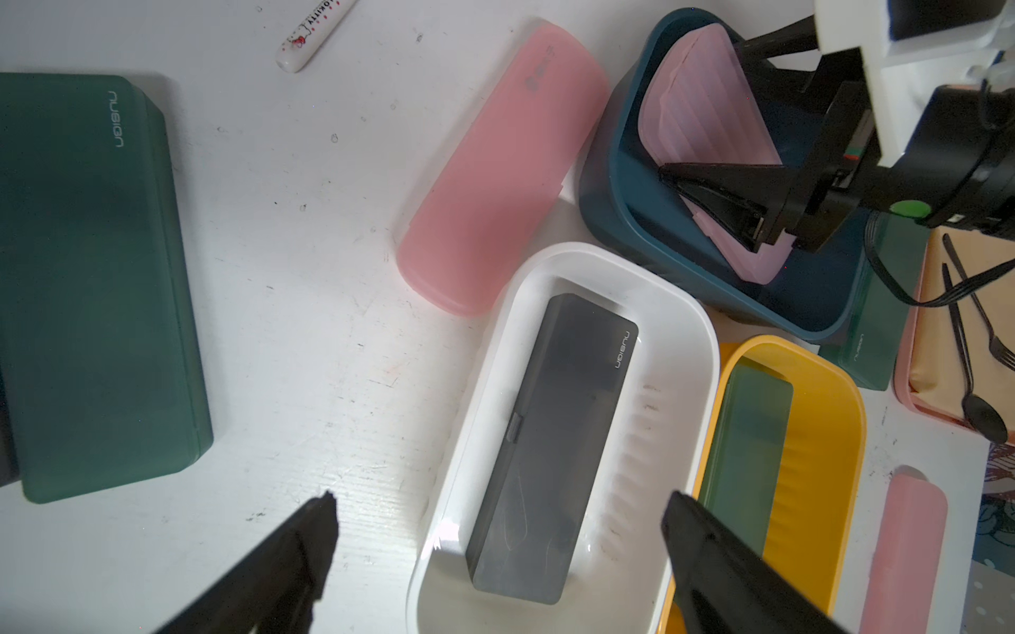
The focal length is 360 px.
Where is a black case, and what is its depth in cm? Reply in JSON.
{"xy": [519, 551], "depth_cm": 24.0}
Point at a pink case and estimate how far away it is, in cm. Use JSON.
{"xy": [488, 203], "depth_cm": 25.0}
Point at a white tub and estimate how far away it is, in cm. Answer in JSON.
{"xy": [618, 575], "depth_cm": 25.8}
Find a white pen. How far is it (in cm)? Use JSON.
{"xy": [301, 45], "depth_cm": 22.2}
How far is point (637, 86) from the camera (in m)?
0.229
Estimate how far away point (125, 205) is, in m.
0.182
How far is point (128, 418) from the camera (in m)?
0.181
